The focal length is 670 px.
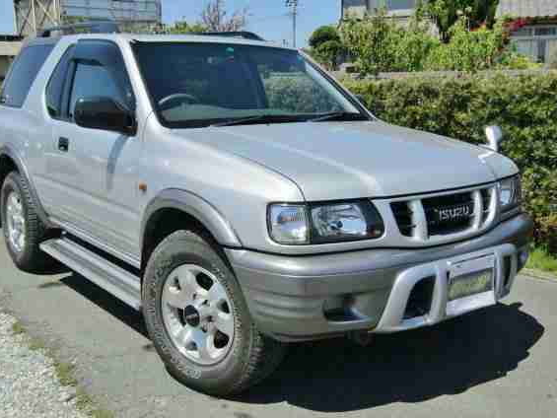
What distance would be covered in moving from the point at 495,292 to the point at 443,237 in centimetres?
49

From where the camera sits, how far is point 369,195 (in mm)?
3092

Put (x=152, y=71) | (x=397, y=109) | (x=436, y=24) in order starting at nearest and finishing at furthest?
1. (x=152, y=71)
2. (x=397, y=109)
3. (x=436, y=24)

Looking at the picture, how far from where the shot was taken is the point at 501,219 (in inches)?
146

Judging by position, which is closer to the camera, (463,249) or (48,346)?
(463,249)

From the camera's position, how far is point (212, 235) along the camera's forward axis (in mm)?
3329

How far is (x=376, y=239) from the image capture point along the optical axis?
3.08 meters

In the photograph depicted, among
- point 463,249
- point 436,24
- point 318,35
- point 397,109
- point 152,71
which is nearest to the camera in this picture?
point 463,249

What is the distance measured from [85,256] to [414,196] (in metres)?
2.50

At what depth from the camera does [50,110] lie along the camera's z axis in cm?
504

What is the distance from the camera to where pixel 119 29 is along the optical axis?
16.9ft

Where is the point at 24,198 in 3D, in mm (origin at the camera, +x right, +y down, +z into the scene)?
(-2049, -83, 5383)

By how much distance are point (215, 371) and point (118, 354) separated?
3.01 feet

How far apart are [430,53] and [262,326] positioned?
14.7 metres

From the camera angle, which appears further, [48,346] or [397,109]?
[397,109]

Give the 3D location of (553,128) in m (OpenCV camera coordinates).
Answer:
(2.33, -0.68, 5.65)

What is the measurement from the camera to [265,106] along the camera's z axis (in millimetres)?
4395

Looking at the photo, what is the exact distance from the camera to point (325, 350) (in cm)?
416

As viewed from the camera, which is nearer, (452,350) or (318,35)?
(452,350)

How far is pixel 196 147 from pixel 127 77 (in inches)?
36.7

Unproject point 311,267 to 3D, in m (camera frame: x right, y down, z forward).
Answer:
(0.14, 0.26, 2.95)

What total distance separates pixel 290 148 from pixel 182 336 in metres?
1.17

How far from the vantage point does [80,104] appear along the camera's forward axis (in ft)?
12.7
